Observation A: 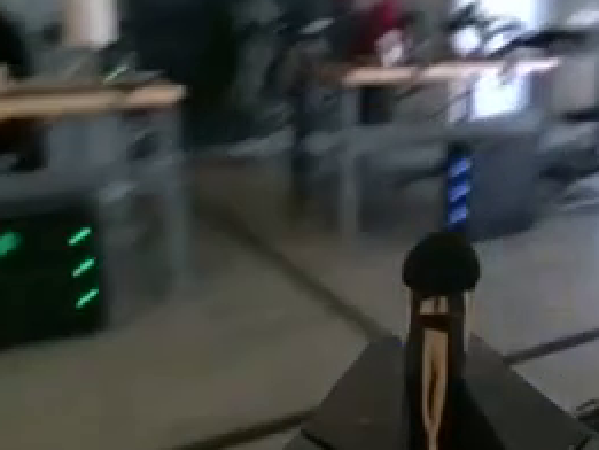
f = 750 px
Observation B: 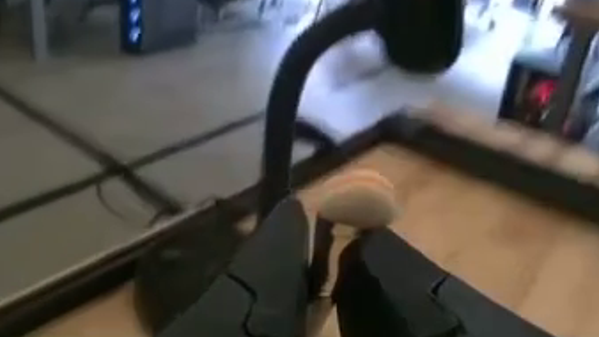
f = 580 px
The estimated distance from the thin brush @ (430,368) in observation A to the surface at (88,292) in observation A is 2.78 metres.
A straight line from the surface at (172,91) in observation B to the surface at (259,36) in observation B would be 1.13 metres long.
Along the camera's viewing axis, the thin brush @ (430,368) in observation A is 0.10 metres out.
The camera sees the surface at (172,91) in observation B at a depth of 2.99 metres.
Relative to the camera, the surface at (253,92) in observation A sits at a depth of 4.10 metres.
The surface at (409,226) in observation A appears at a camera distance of 3.87 metres.
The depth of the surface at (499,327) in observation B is 0.06 metres.
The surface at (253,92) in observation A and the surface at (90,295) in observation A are 1.73 metres apart.
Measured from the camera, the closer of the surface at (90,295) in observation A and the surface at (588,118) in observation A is the surface at (90,295) in observation A.
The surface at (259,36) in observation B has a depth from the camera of 3.91 metres.
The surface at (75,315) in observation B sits 0.44 metres from the camera.
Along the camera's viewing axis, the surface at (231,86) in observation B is 3.10 metres out.
